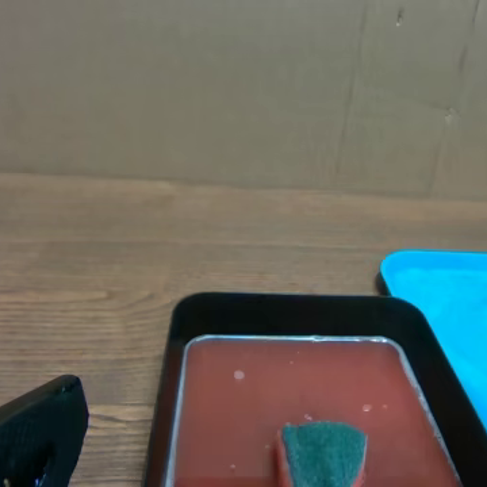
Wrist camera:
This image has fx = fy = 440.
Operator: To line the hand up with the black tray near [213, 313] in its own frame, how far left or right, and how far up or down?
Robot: To center the black tray near [213, 313] on the tool axis, the gripper moves 6.6 centimetres left and 12.1 centimetres down.
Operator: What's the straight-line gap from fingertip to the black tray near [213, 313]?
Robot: From the end effector fingertips to the black tray it is 24.8 centimetres.
